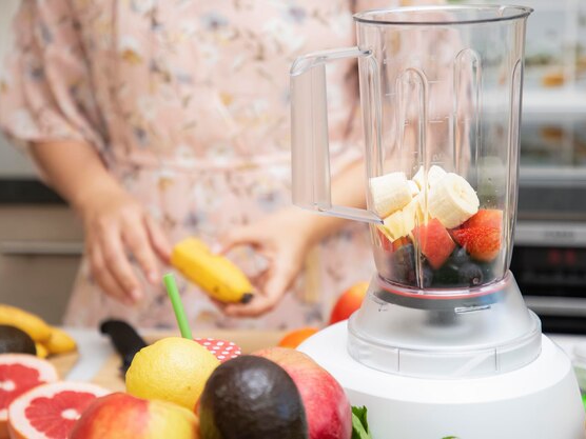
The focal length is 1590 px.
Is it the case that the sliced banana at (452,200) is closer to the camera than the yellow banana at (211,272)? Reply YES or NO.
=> YES
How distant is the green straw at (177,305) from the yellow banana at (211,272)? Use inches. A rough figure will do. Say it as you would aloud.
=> thirteen inches
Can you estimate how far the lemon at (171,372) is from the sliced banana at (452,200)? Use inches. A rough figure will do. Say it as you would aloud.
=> nine inches
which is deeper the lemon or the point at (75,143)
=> the point at (75,143)
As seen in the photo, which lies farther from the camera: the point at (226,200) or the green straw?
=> the point at (226,200)
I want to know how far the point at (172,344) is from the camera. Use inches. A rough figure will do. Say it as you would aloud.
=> forty-one inches
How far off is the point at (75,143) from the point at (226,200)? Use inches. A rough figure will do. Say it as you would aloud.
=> eight inches
